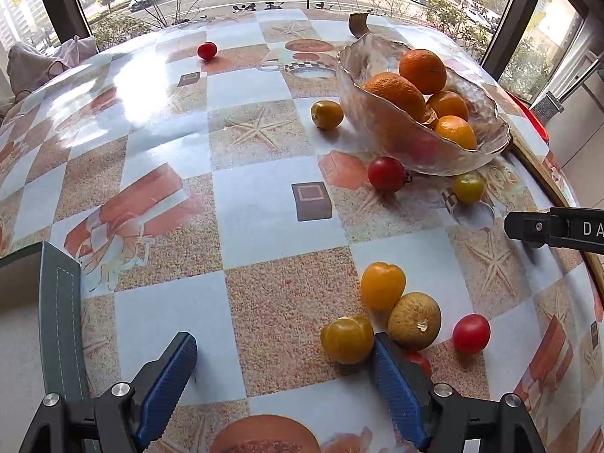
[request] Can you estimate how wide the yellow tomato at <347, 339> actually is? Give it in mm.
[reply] 22 mm
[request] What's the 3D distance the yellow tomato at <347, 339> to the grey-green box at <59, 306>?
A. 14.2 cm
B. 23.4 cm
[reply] A. 14.2 cm
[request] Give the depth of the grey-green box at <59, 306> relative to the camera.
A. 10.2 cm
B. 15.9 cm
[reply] A. 10.2 cm
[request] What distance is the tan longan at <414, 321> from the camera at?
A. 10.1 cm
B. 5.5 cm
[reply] A. 10.1 cm
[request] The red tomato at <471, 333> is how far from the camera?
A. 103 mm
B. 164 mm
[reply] A. 103 mm
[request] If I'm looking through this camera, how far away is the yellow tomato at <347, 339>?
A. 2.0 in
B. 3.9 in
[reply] B. 3.9 in
